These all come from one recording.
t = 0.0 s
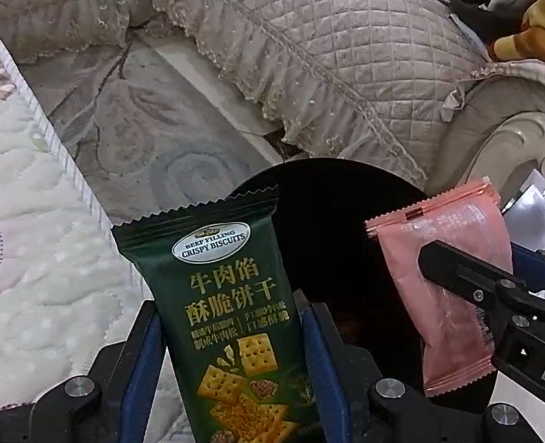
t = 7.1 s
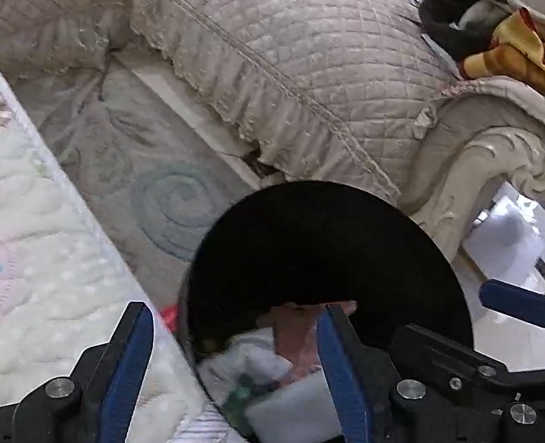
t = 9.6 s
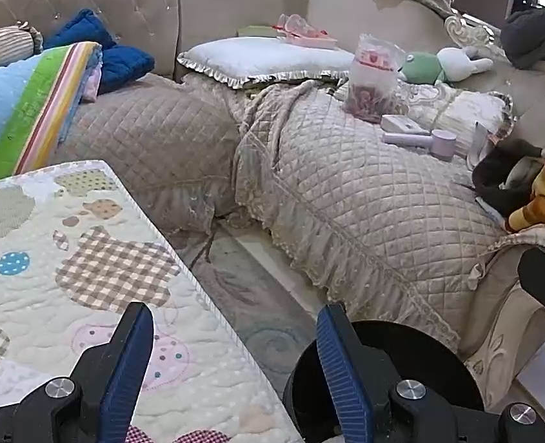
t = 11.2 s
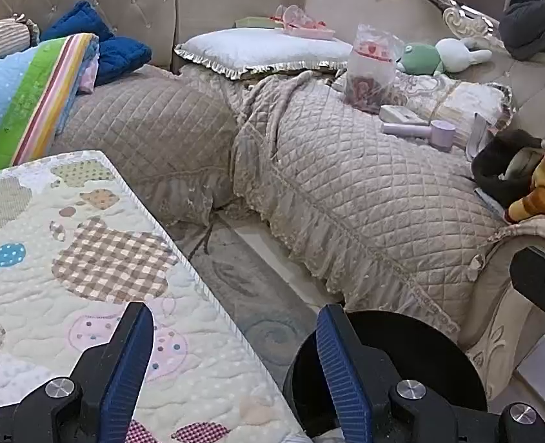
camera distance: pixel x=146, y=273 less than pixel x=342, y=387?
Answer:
No.
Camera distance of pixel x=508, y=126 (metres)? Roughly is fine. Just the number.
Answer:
1.05
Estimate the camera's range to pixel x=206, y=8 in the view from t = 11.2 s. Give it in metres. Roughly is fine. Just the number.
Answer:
1.61
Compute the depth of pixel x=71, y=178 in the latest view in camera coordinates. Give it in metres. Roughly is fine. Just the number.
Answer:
0.49
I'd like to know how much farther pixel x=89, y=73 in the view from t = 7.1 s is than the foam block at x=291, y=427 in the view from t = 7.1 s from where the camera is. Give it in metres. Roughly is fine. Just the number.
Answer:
0.64
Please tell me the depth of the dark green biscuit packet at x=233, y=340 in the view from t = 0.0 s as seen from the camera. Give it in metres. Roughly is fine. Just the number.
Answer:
0.11
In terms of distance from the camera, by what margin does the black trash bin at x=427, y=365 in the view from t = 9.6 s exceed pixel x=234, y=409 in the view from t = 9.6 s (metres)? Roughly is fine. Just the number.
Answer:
0.11
